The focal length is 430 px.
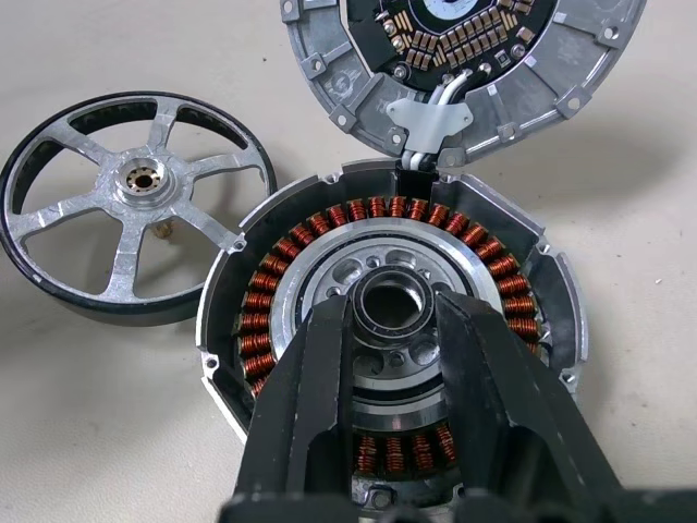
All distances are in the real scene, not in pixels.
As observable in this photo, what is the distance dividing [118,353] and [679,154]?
0.21m

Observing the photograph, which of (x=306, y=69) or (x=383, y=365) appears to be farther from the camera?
(x=306, y=69)

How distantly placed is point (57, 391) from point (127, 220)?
0.192 feet

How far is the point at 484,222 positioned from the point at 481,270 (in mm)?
18

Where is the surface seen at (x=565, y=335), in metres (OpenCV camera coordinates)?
(0.053, 0.018, 0.102)

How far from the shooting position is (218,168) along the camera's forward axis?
0.14 metres

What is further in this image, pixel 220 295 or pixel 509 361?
pixel 220 295

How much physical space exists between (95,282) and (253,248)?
71mm

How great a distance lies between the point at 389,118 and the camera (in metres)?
0.13

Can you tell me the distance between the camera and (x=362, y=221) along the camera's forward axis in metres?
0.13

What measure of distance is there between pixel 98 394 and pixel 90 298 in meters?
0.03

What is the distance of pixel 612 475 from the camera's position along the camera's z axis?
54 mm

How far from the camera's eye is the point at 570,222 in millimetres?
147

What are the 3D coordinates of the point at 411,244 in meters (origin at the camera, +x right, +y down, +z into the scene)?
(0.019, -0.004, 0.120)

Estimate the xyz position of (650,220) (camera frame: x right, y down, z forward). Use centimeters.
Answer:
(10.5, -1.4, 14.4)

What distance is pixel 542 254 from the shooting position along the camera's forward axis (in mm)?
111

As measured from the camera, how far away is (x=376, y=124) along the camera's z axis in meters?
0.13

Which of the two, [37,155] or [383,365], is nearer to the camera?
[383,365]

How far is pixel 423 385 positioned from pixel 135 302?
83 millimetres

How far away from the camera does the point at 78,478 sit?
0.12 meters

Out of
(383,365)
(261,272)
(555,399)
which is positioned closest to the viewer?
(555,399)

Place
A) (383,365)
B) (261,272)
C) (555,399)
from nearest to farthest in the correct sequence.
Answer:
(555,399) → (383,365) → (261,272)

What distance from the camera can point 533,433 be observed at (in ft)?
0.19
